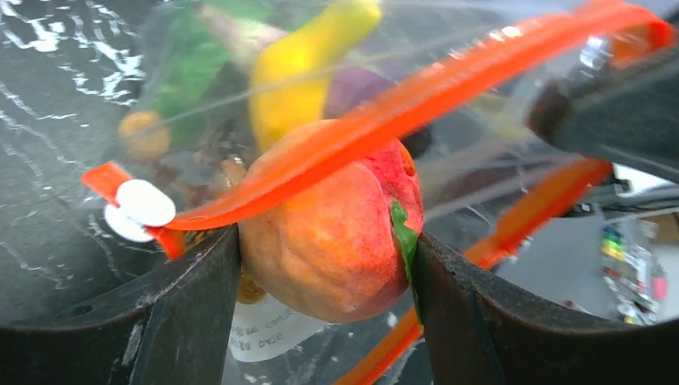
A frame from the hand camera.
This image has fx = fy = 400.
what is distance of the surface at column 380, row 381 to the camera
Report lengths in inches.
14.9 inches
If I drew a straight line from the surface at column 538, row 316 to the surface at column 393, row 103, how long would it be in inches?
2.4 inches
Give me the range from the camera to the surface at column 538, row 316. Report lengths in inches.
2.8 inches
